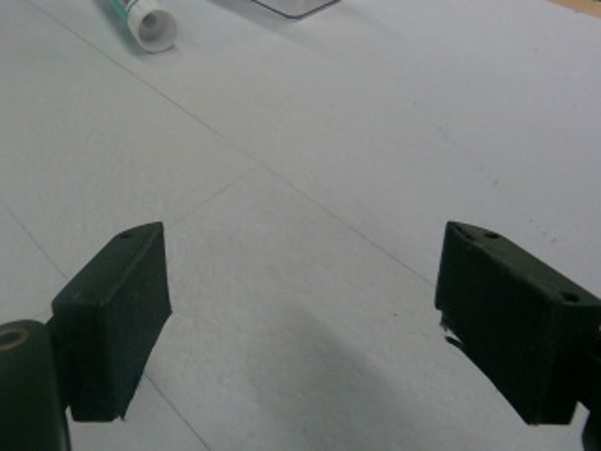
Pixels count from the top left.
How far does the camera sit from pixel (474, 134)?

It's 8.6 inches away.

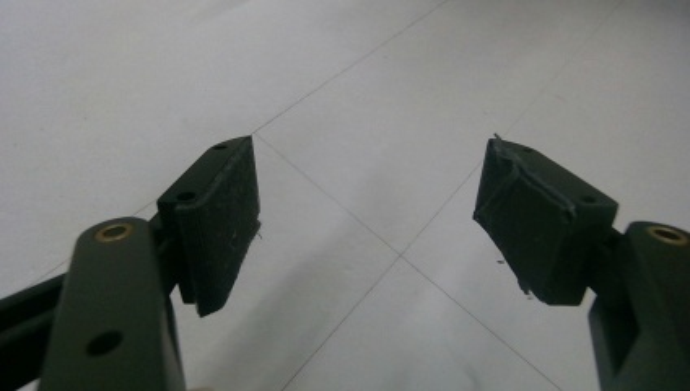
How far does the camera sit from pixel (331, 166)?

It's 6.7 inches away.

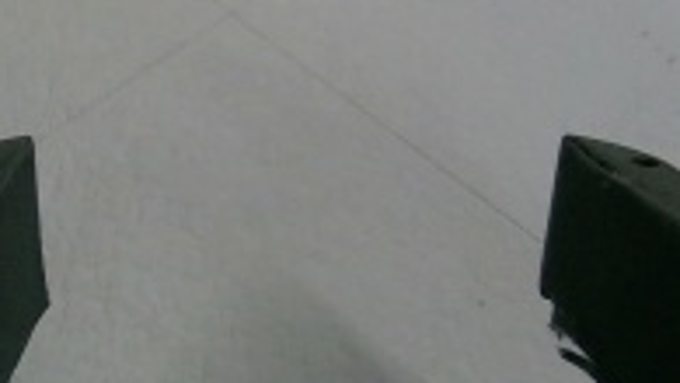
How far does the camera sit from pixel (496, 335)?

It's 5.8 inches away.

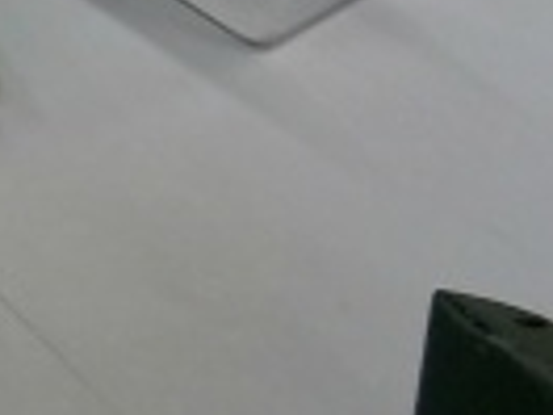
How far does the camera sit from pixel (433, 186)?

It's 10.1 inches away.

